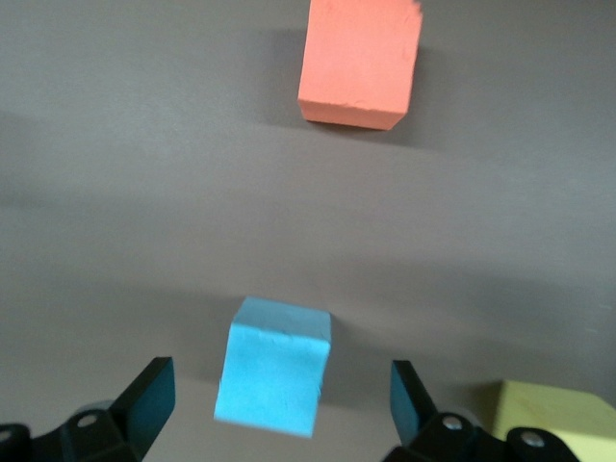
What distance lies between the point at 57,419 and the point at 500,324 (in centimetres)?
34.7

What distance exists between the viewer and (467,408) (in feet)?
0.902

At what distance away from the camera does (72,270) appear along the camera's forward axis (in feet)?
0.911

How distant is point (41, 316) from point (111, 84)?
18.2 cm

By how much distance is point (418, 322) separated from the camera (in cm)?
27.0

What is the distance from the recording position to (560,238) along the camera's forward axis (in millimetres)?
259

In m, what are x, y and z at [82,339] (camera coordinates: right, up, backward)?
(-0.175, -0.082, -0.283)

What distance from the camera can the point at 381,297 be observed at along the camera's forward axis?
269 mm

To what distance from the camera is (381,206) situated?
0.263m

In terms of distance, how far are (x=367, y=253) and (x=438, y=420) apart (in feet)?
0.544

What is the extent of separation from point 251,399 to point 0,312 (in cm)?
21.7

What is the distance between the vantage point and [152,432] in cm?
12.9

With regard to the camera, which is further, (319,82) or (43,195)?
(43,195)

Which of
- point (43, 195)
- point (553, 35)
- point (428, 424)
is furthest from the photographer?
point (43, 195)

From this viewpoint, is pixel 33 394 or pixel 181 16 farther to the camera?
pixel 33 394

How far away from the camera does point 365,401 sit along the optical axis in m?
0.278

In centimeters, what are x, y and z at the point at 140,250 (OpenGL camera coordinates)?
(-12.6, -1.3, -27.4)
